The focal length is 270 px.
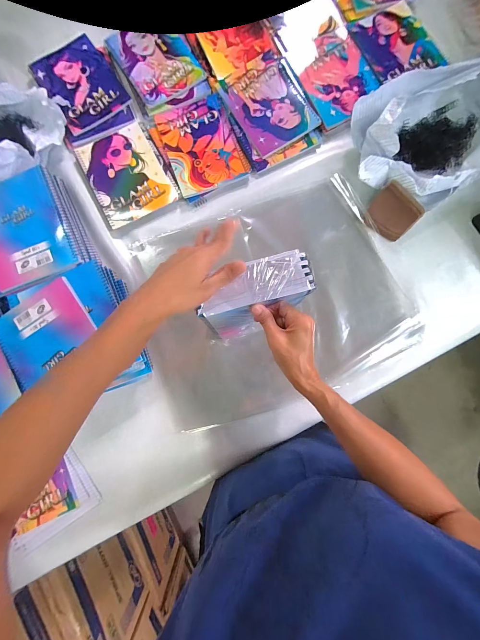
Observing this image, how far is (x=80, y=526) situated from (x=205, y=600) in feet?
1.411

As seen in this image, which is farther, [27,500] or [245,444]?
[245,444]

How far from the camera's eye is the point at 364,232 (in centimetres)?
54.5

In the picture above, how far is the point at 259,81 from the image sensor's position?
1.894ft

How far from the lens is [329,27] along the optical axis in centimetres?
59.1

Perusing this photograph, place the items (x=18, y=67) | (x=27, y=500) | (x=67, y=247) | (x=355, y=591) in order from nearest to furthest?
(x=355, y=591), (x=27, y=500), (x=67, y=247), (x=18, y=67)

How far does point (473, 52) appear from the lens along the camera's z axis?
1.887 ft

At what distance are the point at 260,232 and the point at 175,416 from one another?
411mm

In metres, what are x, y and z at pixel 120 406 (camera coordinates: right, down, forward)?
(-0.233, 0.170, 0.527)

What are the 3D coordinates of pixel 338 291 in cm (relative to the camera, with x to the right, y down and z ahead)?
(19.7, -5.6, 52.7)

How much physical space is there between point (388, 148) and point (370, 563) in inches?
24.71

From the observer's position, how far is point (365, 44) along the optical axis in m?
0.583

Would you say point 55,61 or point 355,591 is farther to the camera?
point 55,61

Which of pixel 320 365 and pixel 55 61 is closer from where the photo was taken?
pixel 320 365

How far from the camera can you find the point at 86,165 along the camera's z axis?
0.564 m

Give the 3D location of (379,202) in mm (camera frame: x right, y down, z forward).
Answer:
(281, -236, 531)

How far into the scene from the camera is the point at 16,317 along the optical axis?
454 millimetres

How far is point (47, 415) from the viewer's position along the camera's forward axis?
0.711 ft

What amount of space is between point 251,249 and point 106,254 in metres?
0.302

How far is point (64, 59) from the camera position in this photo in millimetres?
596

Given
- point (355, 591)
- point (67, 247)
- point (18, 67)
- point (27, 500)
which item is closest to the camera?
point (355, 591)

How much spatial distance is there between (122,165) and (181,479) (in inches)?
25.19

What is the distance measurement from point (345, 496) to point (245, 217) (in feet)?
1.659
